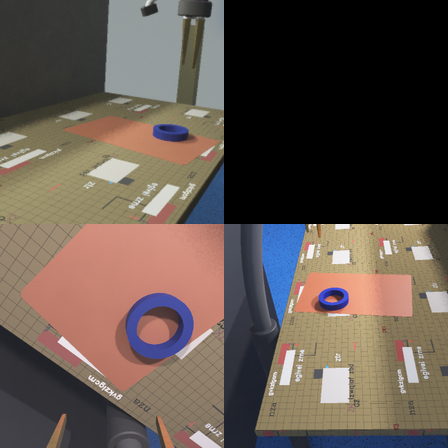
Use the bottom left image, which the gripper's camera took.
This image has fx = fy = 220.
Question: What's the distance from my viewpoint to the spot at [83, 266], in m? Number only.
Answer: 0.335

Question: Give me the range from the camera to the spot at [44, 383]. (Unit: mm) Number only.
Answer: 872

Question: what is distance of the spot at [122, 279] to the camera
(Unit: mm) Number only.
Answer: 344

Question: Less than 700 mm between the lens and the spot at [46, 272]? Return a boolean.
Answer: True

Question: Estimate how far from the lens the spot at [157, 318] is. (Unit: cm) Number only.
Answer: 37.1

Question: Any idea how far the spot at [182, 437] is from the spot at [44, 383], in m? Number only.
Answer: 0.583

